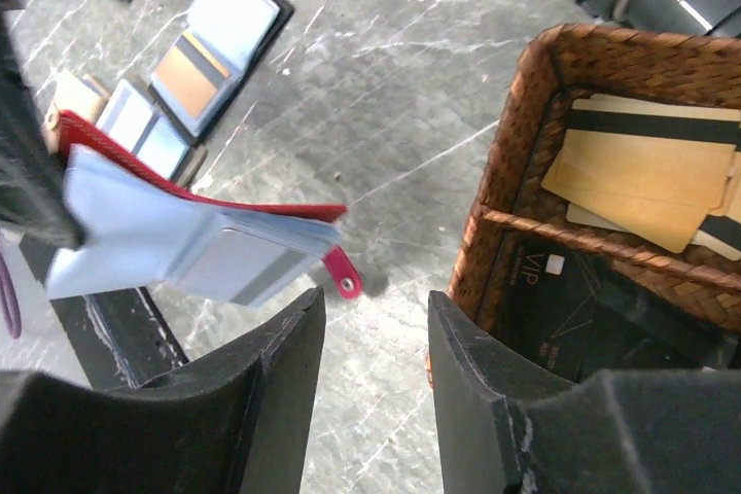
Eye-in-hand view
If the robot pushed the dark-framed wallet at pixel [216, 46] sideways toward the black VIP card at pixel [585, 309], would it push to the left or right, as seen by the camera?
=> right
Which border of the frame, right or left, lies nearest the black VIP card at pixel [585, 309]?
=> right
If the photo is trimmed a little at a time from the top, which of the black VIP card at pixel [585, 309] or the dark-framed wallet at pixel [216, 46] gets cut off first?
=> the dark-framed wallet
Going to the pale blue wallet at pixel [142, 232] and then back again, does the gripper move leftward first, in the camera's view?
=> yes
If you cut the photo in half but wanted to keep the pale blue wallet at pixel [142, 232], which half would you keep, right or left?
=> left
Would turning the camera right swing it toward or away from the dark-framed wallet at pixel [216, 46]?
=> away from
